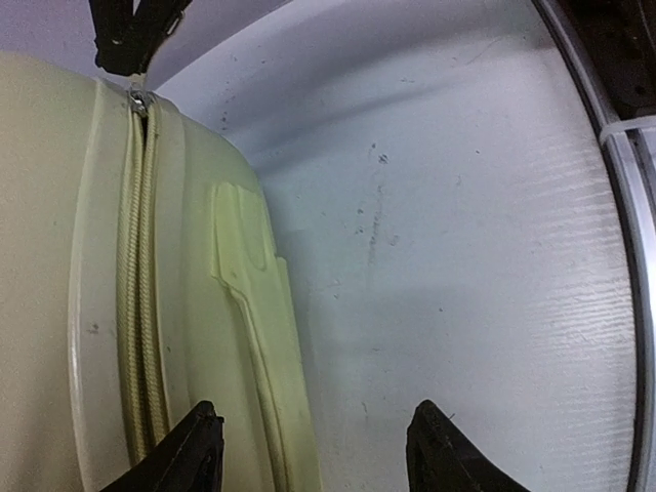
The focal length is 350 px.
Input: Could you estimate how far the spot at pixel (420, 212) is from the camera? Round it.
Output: around 8 in
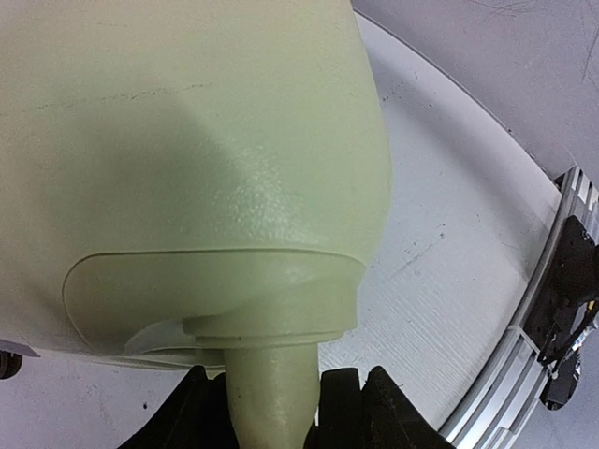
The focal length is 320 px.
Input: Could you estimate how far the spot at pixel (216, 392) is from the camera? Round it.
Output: around 3 in
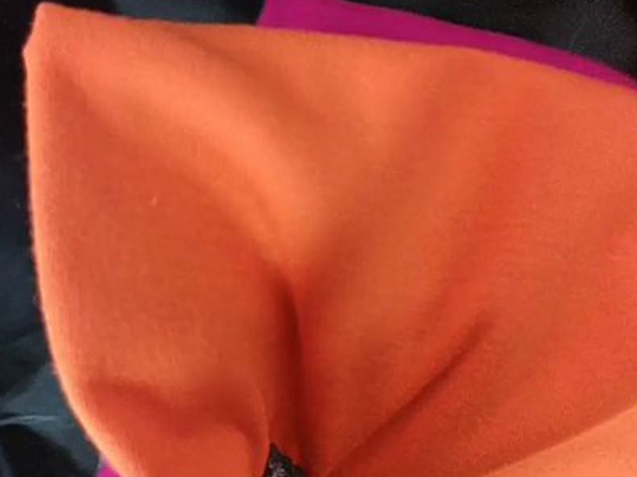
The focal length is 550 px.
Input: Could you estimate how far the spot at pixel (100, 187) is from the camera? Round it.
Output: around 3 in
